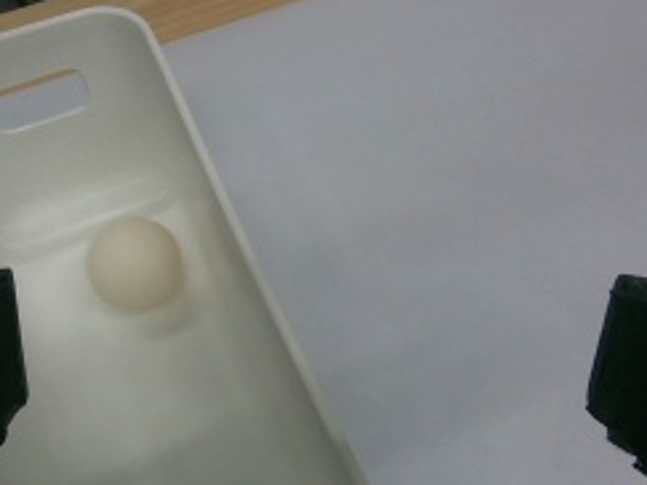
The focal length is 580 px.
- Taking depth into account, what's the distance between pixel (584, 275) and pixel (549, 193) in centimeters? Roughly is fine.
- 4 centimetres.
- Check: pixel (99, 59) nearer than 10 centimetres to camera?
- No.
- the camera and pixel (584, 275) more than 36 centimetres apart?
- No.
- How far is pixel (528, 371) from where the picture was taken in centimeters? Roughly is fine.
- 25 centimetres.
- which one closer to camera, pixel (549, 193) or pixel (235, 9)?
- Pixel (549, 193).
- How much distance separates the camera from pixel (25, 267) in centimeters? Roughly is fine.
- 25 centimetres.
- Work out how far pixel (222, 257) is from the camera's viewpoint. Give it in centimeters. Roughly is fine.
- 26 centimetres.
